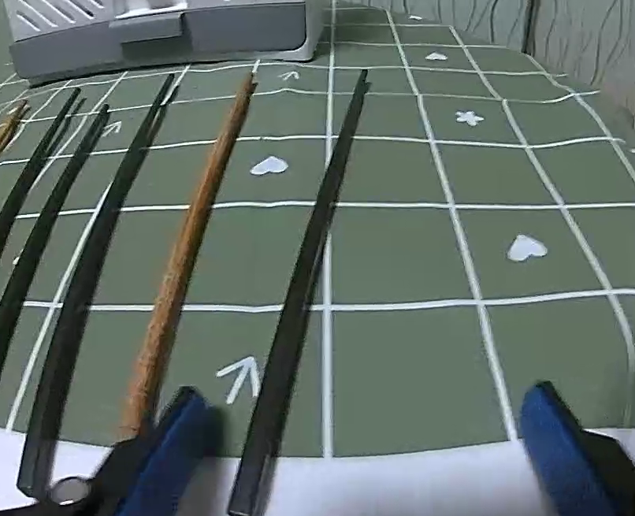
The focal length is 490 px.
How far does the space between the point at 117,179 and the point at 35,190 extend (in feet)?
0.156

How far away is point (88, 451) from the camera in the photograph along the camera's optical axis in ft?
0.382

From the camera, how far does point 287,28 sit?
11.28 inches

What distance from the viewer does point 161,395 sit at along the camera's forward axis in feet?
0.429

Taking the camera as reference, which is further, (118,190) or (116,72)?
(116,72)

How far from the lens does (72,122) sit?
0.255 metres

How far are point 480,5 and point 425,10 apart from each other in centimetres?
7.4

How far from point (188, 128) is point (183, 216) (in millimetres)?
71

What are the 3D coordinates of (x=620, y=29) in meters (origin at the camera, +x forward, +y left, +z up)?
(0.473, -0.374, 0.295)

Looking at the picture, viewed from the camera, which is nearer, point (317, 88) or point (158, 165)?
point (158, 165)

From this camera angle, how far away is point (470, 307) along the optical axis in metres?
0.146

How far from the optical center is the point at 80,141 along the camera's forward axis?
9.14 inches

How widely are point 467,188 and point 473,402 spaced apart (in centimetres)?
10.0

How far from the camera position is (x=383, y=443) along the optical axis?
0.116 m

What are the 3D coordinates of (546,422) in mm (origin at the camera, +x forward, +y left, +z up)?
(98, -52, -38)

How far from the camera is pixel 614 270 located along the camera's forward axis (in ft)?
0.501

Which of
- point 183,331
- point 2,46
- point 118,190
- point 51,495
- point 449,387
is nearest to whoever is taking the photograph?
point 51,495

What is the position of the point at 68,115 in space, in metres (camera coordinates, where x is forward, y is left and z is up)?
(0.264, 0.156, 0.089)

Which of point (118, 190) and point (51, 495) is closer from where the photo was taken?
point (51, 495)

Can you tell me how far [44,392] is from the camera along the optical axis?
12.8cm

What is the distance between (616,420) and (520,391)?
3.3cm

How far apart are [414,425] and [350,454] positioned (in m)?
0.018

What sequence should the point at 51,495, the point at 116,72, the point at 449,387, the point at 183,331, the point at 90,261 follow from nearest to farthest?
the point at 51,495, the point at 449,387, the point at 183,331, the point at 90,261, the point at 116,72
